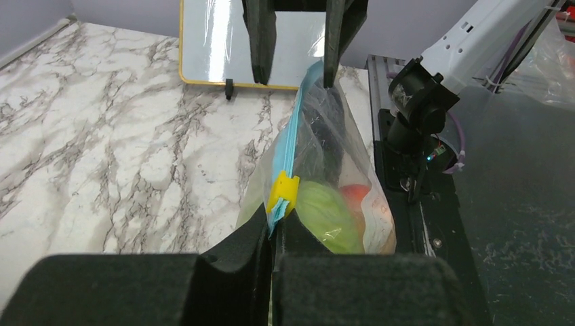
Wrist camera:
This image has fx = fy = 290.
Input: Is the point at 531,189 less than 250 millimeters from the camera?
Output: no
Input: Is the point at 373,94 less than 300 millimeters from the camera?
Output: no
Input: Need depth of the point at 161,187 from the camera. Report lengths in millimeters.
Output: 415 millimeters
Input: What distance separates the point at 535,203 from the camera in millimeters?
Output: 468 millimeters
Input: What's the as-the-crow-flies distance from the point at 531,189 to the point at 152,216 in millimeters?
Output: 594 millimeters
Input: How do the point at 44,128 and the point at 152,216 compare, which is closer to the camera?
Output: the point at 152,216
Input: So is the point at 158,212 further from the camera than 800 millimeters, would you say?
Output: no
